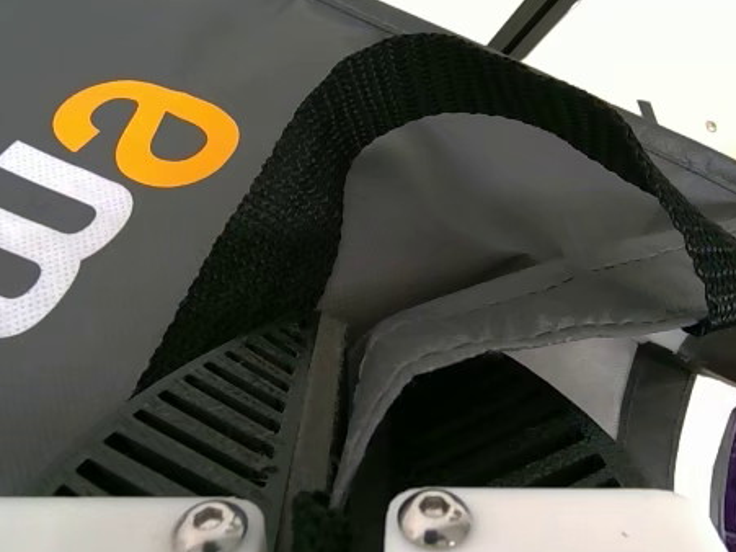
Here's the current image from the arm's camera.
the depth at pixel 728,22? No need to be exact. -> Its depth is about 479 mm.
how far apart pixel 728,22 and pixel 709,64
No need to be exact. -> approx 58 mm
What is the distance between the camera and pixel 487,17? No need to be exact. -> The depth is 433 mm.
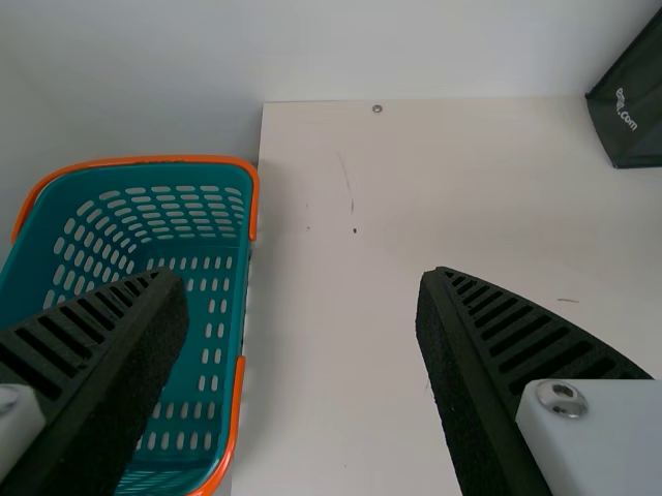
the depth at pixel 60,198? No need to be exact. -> Its depth is about 495 mm.
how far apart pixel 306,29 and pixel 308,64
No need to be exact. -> approx 53 mm
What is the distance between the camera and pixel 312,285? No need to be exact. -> The depth is 481 mm.
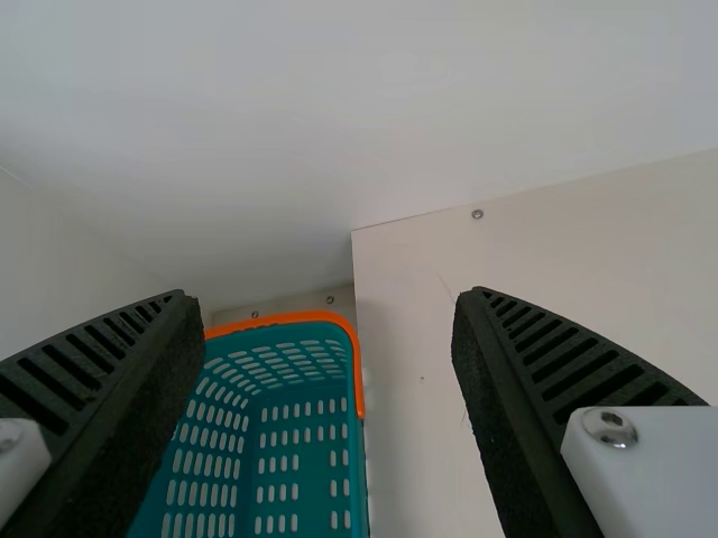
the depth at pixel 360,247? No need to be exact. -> Its depth is about 616 mm.
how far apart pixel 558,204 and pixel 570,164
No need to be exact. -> approx 52 mm
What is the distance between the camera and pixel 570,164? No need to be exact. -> The depth is 535 mm.
